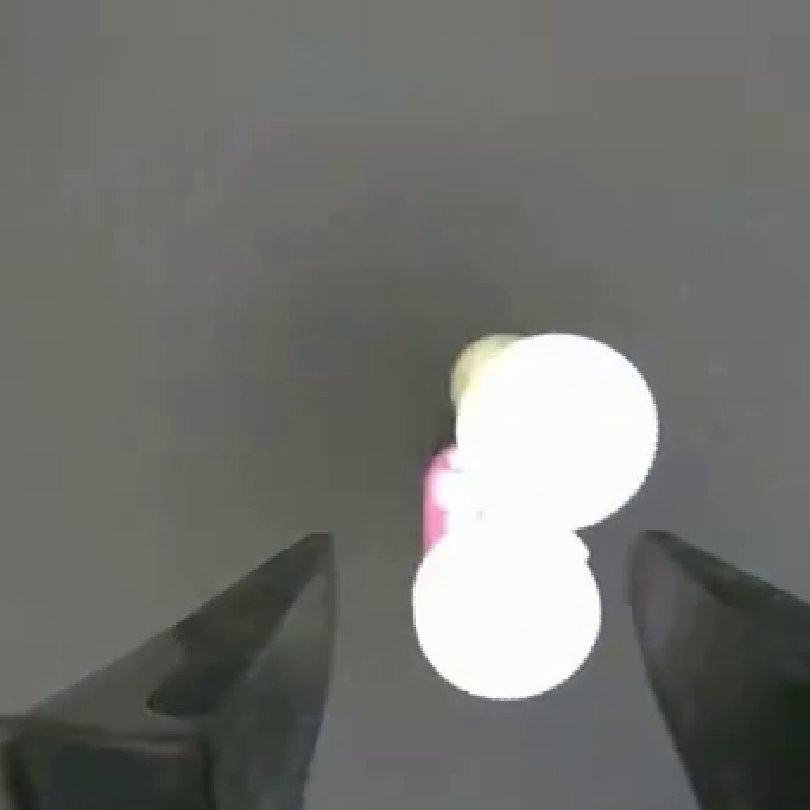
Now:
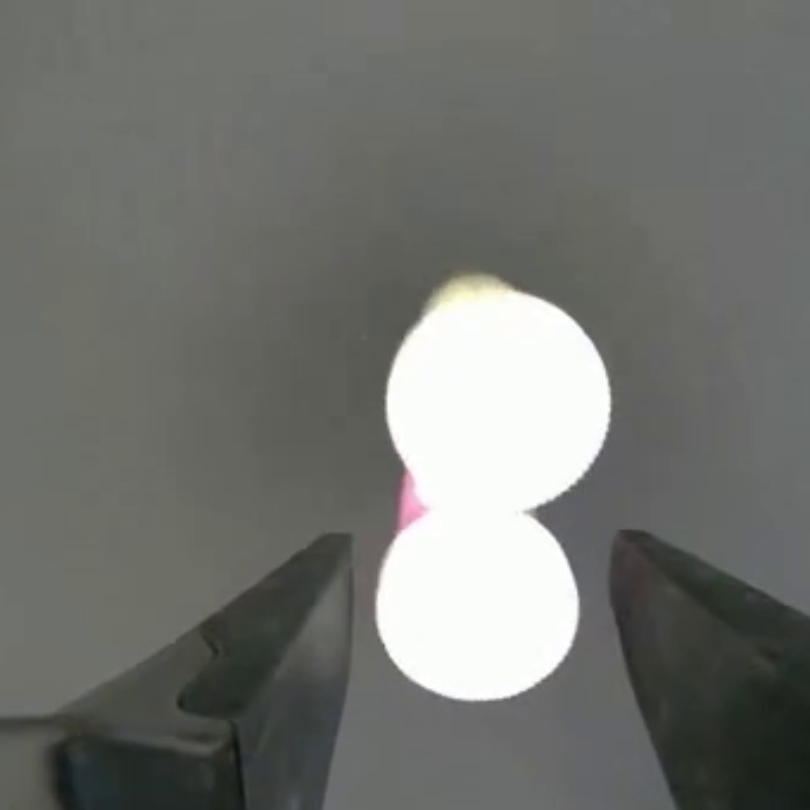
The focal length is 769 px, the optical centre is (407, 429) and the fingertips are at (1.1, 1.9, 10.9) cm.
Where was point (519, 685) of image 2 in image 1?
[541, 685]
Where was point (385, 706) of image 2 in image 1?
[408, 705]
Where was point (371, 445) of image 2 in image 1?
[394, 465]
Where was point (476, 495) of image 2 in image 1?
[525, 509]
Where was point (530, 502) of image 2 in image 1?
[581, 523]
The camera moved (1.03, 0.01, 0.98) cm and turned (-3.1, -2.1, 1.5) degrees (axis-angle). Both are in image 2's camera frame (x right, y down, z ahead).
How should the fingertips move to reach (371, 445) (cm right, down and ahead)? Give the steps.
Match in image 1: (394, 465)
Lens distortion: small
Corrected for the turn = (394, 465) rotated by (3.1, 2.1, -1.5) degrees = (423, 423)
Shift in x = 423 − 371 = 52 px
Pixels from centre = 423 − 407 = 16 px
Depth = (focal length × move right − pixels from centre × move ahead) ÷ shift = (769 × 1.03 − 16 × 0.98) ÷ 52 = (792.07 − 15.68) ÷ 52 = 776.39 ÷ 52 = 14.9 cm
Right of the camera = (x − centre x) × depth ÷ focal length = (371 − 407) × 14.9 ÷ 769 = -0.7 cm
Down from the camera = (y − centre y) × depth ÷ focal length = (445 − 429) × 14.9 ÷ 769 = 0.3 cm
Offset = (right, down, depth) − fingertips = (-0.7, 0.3, 14.9) − (1.1, 1.9, 10.9) = (-1.8, -1.6, 4.0) cm
Between the fingers? no
